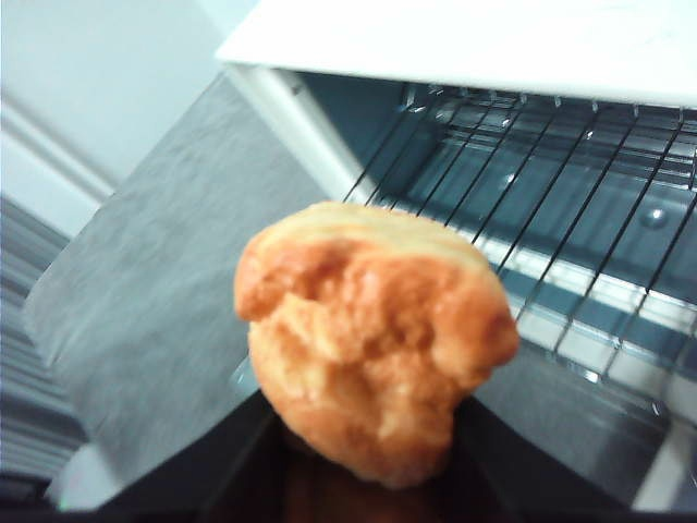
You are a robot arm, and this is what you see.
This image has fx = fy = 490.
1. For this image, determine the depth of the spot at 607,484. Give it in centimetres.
25.7 centimetres
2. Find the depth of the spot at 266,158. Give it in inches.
23.0 inches
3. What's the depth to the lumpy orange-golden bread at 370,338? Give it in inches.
3.0 inches
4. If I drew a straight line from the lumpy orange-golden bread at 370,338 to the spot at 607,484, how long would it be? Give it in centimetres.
24.5 centimetres
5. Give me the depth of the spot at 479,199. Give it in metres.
0.366 metres
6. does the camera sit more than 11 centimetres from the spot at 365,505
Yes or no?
no
